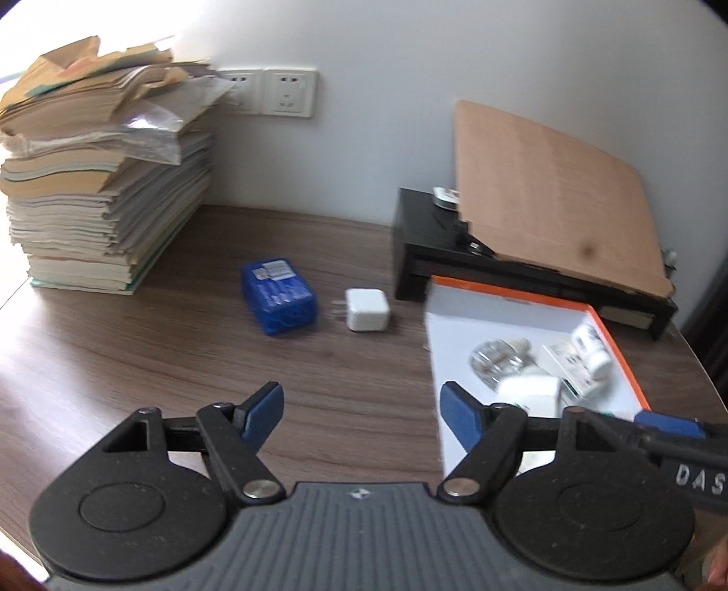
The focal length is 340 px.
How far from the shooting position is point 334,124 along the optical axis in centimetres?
47.3

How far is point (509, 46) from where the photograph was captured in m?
0.365

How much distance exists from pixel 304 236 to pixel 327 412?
303 mm

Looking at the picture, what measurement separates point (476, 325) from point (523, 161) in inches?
9.72

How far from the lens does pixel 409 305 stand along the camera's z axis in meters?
0.398

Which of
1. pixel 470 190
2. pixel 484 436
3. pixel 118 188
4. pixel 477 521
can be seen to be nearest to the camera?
pixel 477 521

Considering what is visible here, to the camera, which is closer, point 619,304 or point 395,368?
point 395,368

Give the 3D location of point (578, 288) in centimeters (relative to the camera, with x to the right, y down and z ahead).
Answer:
(28.3, -2.8, 38.1)

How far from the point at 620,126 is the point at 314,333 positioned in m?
0.622

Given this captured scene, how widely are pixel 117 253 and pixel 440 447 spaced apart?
381 mm

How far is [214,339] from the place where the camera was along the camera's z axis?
1.023 feet

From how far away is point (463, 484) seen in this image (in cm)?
6.2

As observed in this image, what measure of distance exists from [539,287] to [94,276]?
1.819 feet

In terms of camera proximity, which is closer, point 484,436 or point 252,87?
point 484,436

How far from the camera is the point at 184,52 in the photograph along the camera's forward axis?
0.382m

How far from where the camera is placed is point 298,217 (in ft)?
1.788

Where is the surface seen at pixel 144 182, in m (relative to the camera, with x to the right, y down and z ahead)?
(-0.252, -0.147, 0.312)

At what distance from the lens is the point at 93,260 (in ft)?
0.986

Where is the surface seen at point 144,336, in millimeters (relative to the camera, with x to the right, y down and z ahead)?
(-224, 27, 296)

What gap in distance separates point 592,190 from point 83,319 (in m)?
0.710

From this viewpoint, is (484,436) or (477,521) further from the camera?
(484,436)

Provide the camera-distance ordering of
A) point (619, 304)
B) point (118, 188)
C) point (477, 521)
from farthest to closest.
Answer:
point (619, 304)
point (118, 188)
point (477, 521)

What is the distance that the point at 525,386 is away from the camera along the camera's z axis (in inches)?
10.09
